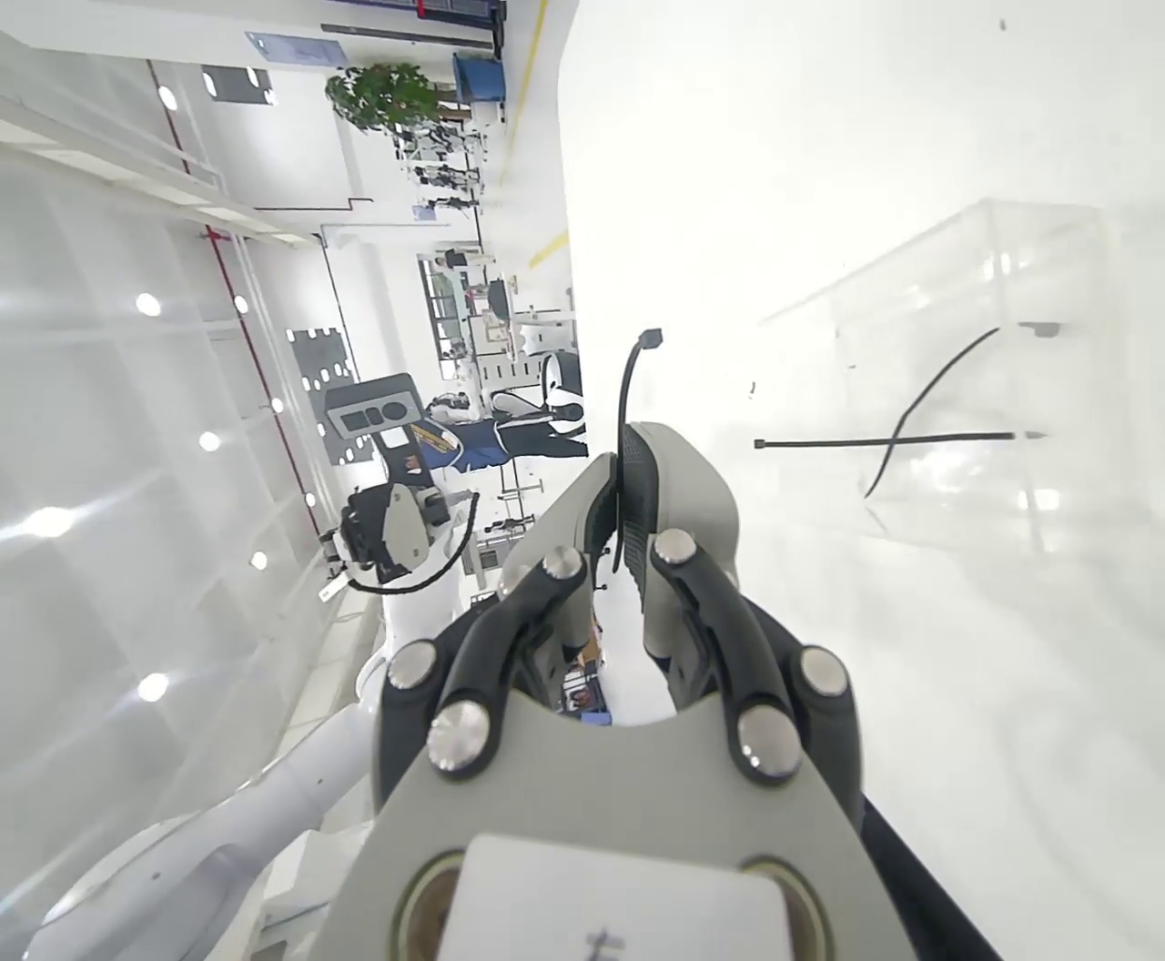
Q: Tell me the actual length of the potted plant at (382, 95).
A: 1.04 metres.
